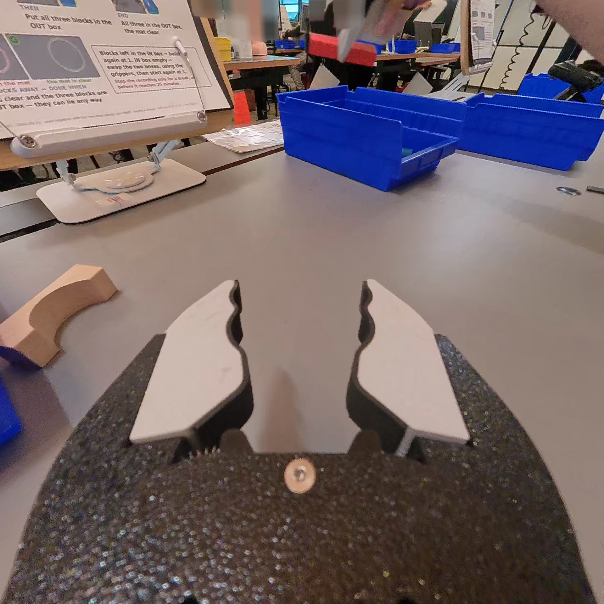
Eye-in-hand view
**Question:** Which of the spot at (574, 50) and the spot at (569, 461) is the camera farther from?
**Answer:** The spot at (574, 50)

**Question:** Give the 3D distance separating the spot at (406, 248) and the spot at (542, 19). In cm, please.
**Answer:** 615.9 centimeters

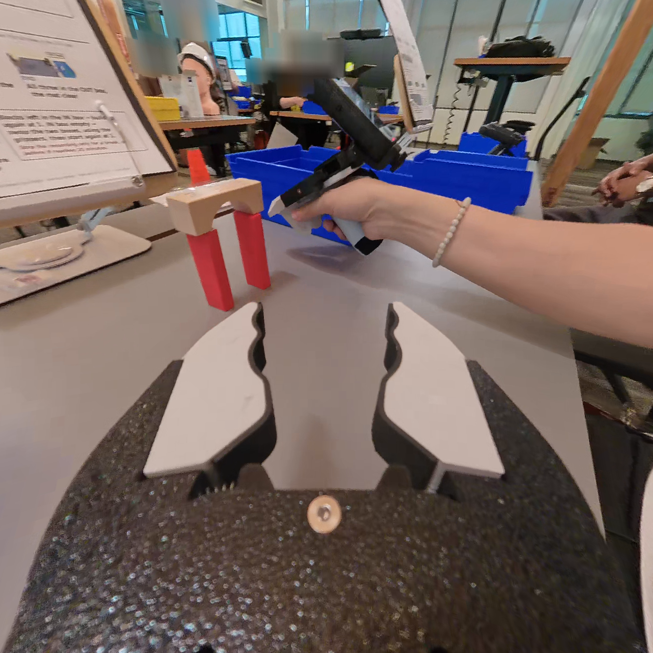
**Question:** Which of the spot at (404, 347) and the spot at (537, 177) is the camera farther from?
**Answer:** The spot at (537, 177)

**Question:** Give the 3D distance separating the spot at (404, 347) and the spot at (517, 456). In cm, please.
**Answer:** 4.3 centimeters

